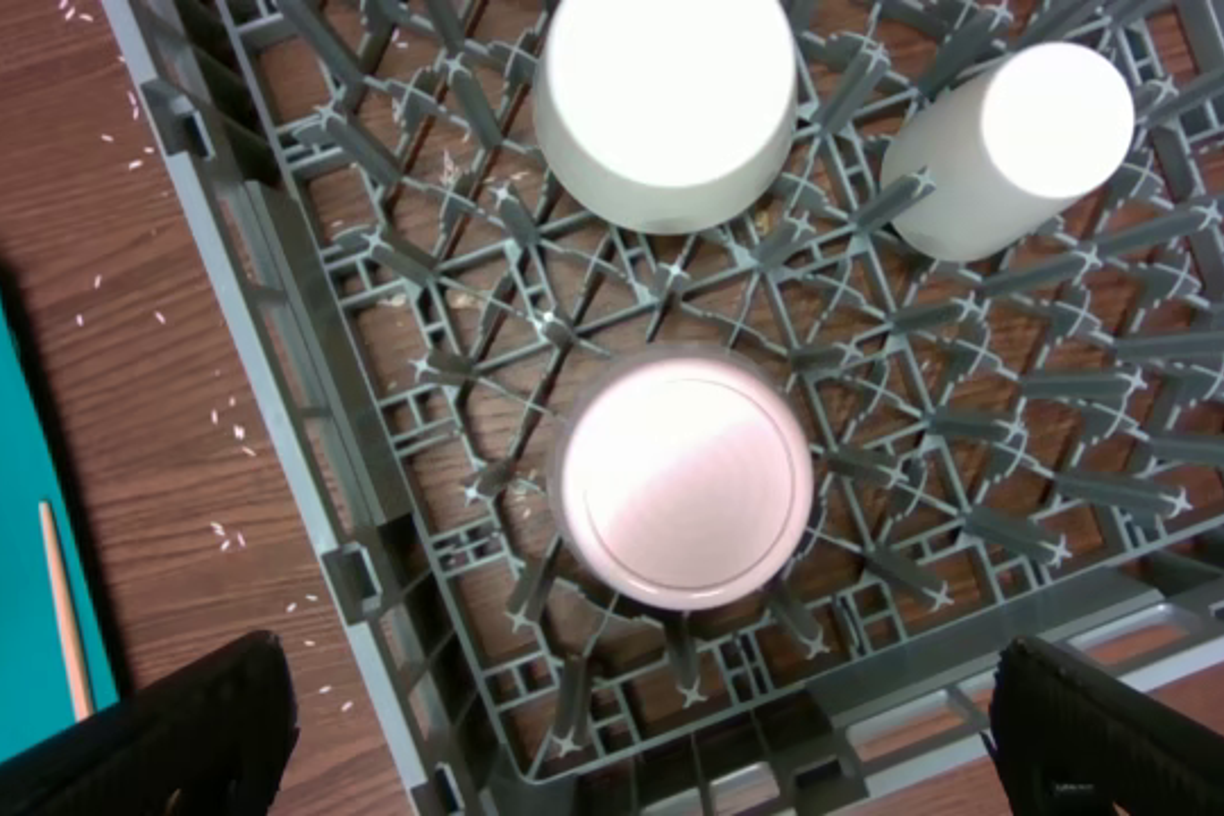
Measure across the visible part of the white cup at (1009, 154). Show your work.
Actual span ≈ 5.8 cm
Opposite edges: (967, 85), (1049, 218)
Span in the image = √((1049 - 967)² + (218 - 85)²) = 156 px
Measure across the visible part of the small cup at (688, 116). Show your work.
Actual span ≈ 10.3 cm
Opposite edges: (536, 116), (794, 116)
Span in the image = 794 - 536 = 258 px
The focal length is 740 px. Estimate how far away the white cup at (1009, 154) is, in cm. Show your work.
Distance from the camera = focal length × actual span / span in the image = 740 × 5.8 / 156 = 27.5 cm
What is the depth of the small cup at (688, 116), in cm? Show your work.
Distance from the camera = focal length × actual span / span in the image = 740 × 10.3 / 258 = 29.5 cm
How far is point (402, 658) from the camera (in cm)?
30.1
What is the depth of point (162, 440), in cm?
37.4
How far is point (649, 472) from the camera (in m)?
0.282
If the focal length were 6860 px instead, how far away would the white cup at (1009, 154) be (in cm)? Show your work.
Distance from the camera = focal length × actual span / span in the image = 6860 × 5.8 / 156 = 255.1 cm
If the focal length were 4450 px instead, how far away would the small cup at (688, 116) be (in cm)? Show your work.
Distance from the camera = focal length × actual span / span in the image = 4450 × 10.3 / 258 = 177.7 cm
